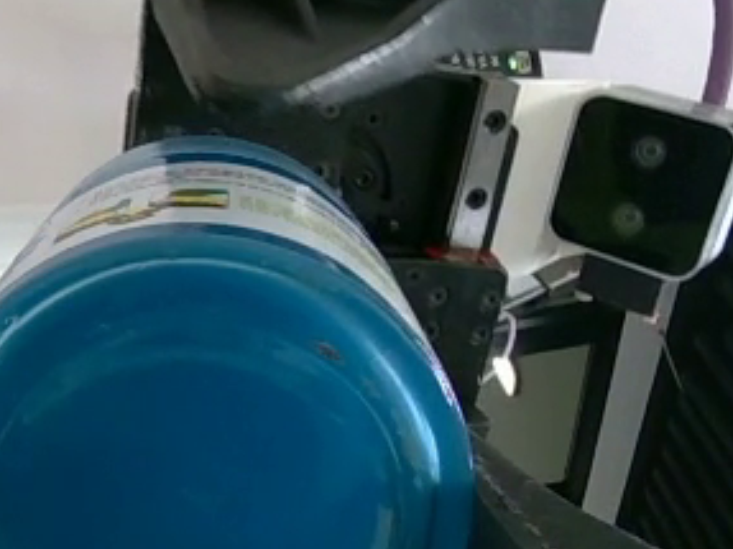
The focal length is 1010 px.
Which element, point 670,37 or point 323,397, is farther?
point 670,37

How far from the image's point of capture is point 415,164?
272 millimetres

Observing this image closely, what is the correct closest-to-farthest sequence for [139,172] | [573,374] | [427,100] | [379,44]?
[139,172]
[379,44]
[427,100]
[573,374]

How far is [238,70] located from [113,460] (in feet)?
0.230

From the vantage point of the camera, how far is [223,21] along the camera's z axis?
18.1cm

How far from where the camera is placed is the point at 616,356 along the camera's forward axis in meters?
4.305

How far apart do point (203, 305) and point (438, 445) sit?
3.1 cm

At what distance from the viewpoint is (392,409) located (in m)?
0.109

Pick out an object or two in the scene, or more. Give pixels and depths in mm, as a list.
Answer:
- roll (187, 437): 106 mm

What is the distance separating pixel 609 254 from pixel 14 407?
21.1 centimetres

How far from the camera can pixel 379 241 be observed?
0.274 metres

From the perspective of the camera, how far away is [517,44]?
228mm

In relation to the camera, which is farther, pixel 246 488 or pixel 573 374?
pixel 573 374

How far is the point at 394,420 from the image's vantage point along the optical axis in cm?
10.9

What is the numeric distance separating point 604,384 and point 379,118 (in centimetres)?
427.4

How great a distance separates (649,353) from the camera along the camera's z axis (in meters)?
4.322

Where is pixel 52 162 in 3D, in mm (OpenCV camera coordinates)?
(-271, -97, 845)

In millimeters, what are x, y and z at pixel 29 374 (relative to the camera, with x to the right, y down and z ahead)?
(-36, 11, 103)
